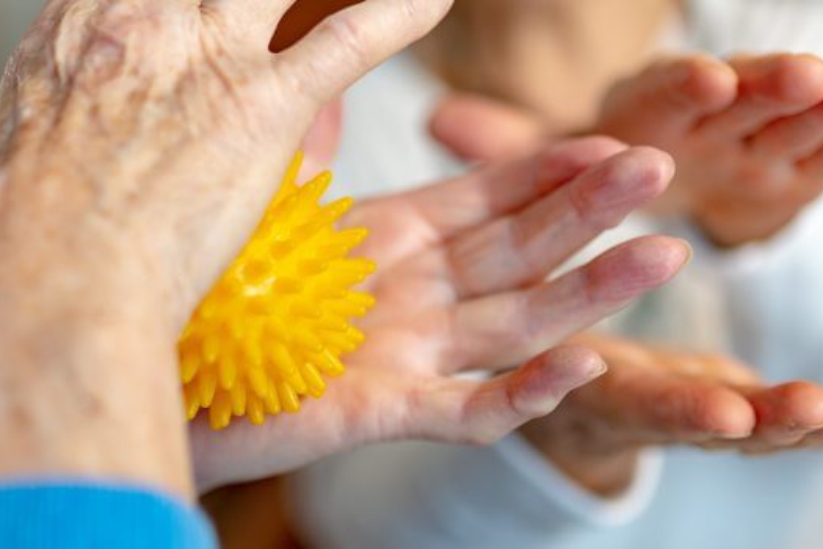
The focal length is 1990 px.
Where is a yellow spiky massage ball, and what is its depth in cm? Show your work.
Position in the image: (278, 309)
Opposite edges: (215, 429), (331, 178)
Apparent span = sqrt((331 - 215)**2 + (429 - 178)**2) = 277 px
Physical span ~ 8.0 cm
Depth = focal length * physical span / apparent span = 1990 * 8.0 / 277 = 57.5 cm
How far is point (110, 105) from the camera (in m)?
0.526
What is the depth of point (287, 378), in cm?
57.4
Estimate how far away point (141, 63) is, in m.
0.533
